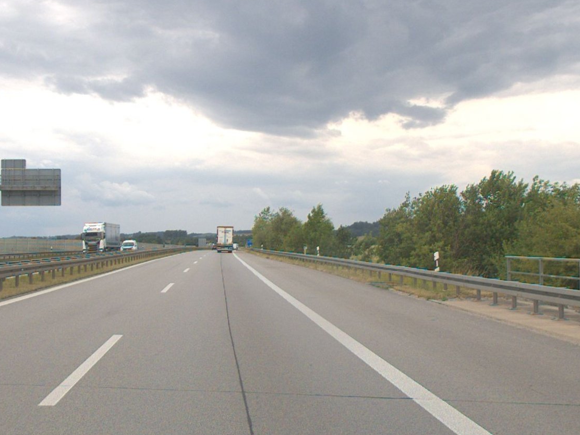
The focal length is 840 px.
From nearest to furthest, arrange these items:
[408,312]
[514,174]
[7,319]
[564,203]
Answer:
1. [7,319]
2. [408,312]
3. [564,203]
4. [514,174]

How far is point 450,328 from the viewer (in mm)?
15663

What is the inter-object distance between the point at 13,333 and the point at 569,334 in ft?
30.9

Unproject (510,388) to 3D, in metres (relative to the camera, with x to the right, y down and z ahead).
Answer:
(2.37, 1.76, 9.21)

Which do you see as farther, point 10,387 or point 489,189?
point 489,189

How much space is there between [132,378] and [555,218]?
821 inches

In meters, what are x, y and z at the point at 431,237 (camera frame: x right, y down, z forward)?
(7.12, 0.94, 43.14)

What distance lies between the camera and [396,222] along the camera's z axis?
45.0 m

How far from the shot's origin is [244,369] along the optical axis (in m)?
10.1

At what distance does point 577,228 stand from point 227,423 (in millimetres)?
21258

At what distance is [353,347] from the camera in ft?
41.2

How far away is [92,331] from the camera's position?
13892 mm

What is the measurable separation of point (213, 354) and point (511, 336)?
5.87m

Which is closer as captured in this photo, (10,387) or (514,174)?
(10,387)

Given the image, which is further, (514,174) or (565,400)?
(514,174)

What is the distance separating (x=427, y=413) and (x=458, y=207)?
39537 millimetres

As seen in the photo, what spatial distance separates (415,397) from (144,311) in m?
10.4

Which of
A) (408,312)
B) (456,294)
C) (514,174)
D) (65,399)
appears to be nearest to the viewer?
(65,399)

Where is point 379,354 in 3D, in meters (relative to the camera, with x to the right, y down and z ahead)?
(1.24, 1.81, 11.77)

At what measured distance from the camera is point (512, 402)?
329 inches

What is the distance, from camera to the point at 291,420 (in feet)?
23.7

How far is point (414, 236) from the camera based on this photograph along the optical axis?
4191cm

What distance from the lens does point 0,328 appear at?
14106mm
